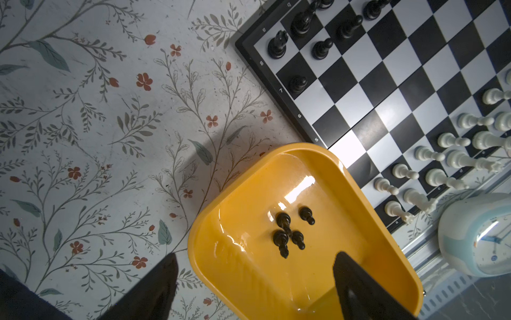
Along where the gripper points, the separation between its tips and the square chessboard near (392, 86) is 0.144 m.
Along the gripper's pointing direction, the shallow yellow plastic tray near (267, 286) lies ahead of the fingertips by 0.083 m.
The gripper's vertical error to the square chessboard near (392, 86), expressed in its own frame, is 0.068 m up.
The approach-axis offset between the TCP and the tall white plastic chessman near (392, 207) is 0.104 m.
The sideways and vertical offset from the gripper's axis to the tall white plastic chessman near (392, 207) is 0.166 m right and 0.055 m down.
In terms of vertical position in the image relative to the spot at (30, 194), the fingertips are further down.
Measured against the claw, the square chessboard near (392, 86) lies right.
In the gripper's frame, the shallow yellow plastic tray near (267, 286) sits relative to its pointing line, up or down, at 0.161 m down.
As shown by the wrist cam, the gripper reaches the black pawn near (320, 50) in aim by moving up.
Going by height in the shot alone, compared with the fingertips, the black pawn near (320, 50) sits higher.
